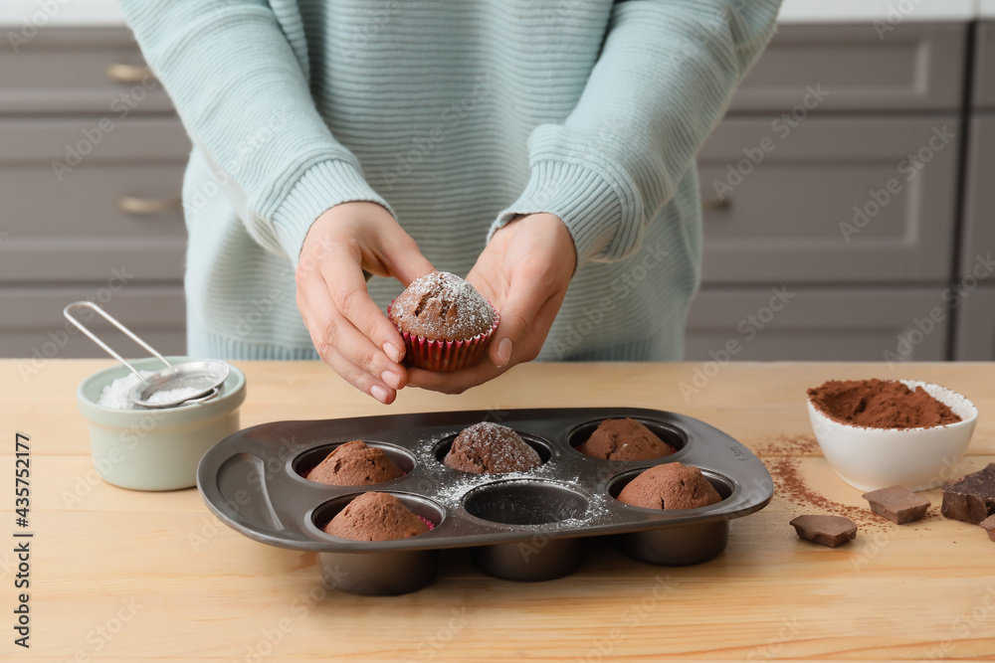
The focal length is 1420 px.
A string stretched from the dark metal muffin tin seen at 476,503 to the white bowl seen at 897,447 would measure 25.1 cm.
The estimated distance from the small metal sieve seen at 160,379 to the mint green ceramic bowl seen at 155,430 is 5.8 cm.
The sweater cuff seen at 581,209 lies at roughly 90.4 cm from the camera.
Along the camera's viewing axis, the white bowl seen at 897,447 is 82.9 cm out.
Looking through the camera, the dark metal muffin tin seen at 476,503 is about 79.0 cm away.
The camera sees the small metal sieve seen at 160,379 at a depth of 88.7 cm.
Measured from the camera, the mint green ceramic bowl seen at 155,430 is 83.7 cm away.
